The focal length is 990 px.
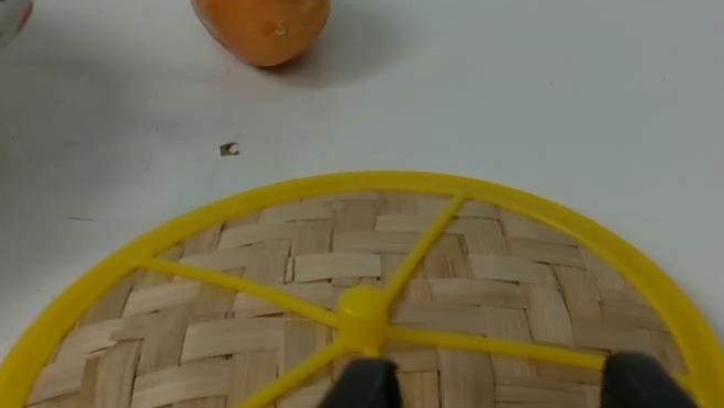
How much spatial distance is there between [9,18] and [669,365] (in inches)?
9.93

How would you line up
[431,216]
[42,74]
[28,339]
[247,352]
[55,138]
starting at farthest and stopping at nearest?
[42,74] > [55,138] > [431,216] > [28,339] > [247,352]

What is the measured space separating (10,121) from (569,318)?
28.0 cm

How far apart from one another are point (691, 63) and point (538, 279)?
8.35 inches

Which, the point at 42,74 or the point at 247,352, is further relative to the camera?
the point at 42,74

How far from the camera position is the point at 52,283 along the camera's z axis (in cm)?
37.5

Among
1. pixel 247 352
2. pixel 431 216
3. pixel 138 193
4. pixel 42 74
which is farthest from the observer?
pixel 42 74

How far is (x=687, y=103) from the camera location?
1.479ft

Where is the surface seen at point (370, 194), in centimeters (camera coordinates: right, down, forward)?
(0.3, -0.4, 37.8)

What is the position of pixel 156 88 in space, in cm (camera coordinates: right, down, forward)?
(-9.6, -5.5, 48.3)

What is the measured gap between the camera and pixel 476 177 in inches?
16.22

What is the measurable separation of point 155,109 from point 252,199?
0.108 m

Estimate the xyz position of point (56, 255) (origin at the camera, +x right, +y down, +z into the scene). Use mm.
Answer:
(-112, 19, 387)

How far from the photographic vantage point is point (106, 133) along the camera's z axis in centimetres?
45.3

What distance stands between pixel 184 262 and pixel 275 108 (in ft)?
0.440

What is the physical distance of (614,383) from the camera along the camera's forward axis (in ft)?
0.348

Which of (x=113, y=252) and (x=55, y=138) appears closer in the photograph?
(x=113, y=252)

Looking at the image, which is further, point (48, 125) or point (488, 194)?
point (48, 125)

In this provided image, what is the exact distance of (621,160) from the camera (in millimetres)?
417

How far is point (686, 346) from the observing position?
30.5 cm

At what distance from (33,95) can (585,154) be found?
10.08 inches

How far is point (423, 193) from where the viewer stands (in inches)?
14.84

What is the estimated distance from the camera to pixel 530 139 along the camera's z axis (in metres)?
0.433
